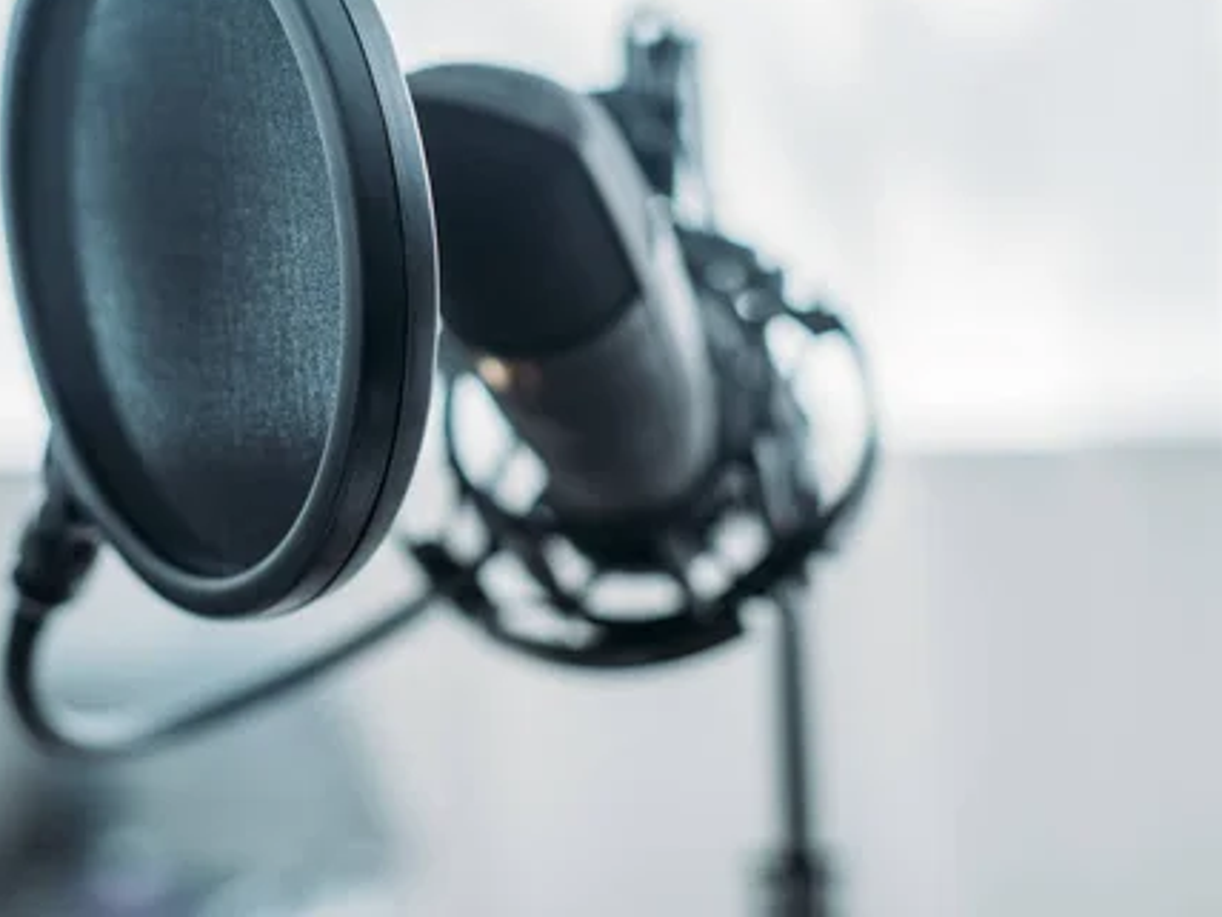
lens-to-microphone body distance: 657mm
true distance the pop filter at (215, 232) to the microphone body at (566, 289): 83mm
the microphone body_width: 55mm
farther from camera (the pop filter ring at (358, 212) vs the pop filter): the pop filter
